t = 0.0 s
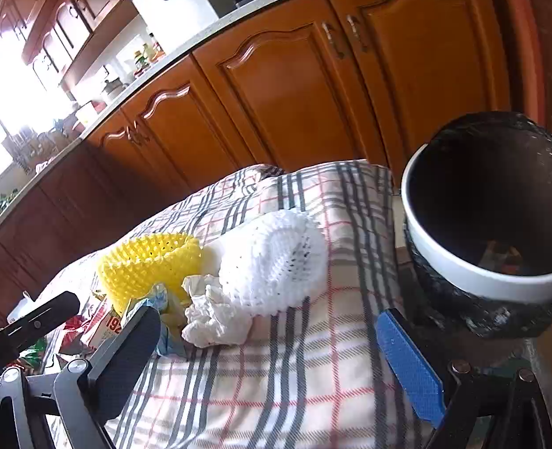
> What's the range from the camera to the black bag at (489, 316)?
13.4 centimetres.
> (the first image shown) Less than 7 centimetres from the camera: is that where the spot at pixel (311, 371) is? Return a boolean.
False
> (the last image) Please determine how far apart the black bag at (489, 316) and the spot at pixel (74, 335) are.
43.7 centimetres.
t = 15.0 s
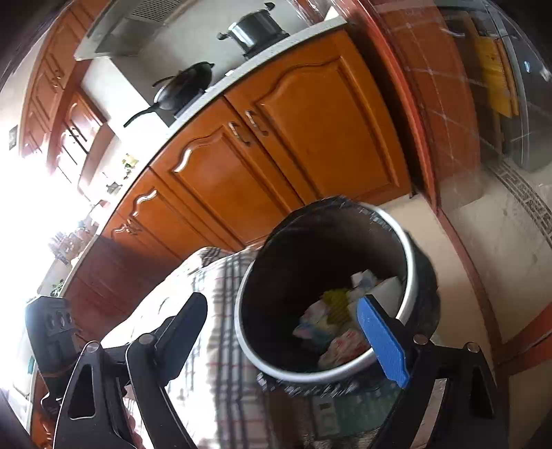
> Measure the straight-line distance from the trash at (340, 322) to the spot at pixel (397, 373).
22.3 centimetres.
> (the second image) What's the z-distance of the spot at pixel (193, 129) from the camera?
65.2 centimetres.
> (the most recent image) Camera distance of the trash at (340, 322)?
26.9 centimetres.
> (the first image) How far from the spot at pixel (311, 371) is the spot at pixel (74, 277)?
58.6 centimetres.
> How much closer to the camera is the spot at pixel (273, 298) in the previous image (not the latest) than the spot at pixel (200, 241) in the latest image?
89.2 centimetres.
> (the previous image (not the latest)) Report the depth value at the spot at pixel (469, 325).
15.0 centimetres.
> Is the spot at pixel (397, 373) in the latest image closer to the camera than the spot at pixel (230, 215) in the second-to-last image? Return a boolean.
True
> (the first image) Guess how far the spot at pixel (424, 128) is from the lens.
69.5 centimetres.
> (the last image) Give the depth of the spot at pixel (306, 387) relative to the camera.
15.5 centimetres.
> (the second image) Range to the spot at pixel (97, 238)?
113.1 centimetres.
